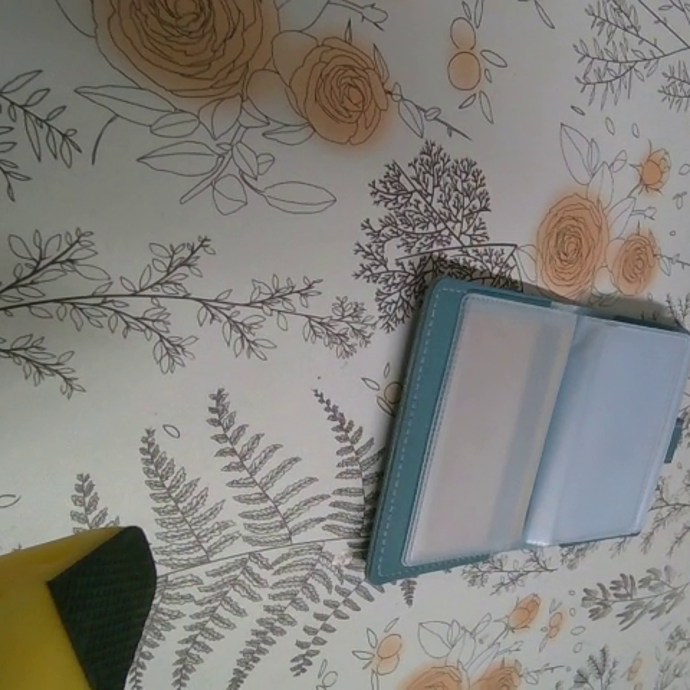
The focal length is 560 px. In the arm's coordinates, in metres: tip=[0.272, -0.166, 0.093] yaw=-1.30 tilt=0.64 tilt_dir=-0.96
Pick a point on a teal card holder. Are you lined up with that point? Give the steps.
Teal card holder: pixel (490, 439)
Going straight down, the gripper lands at: (256, 413)
Offset right in the picture ≈ 0.079 m
Offset up in the picture ≈ -0.025 m
Picture right, in the arm's axes = (cos(yaw), sin(yaw)) = (cos(-1.30), sin(-1.30)) = (0.267, -0.964)
Picture up, in the arm's axes = (-sin(yaw), cos(yaw)) = (0.964, 0.267)
Move = offset right × picture right + offset up × picture up = 0.079 × (0.267, -0.964) + (-0.025) × (0.964, 0.267) = (-0.003, -0.083) m
New position = tip + move = (0.272, -0.166) + (-0.003, -0.083) = (0.269, -0.249) m
Length of the move = √((-0.003)² + (-0.083)²) = 0.083 m
Lined up (within 0.02 m)? 0.083 ≥ 0.02, so no
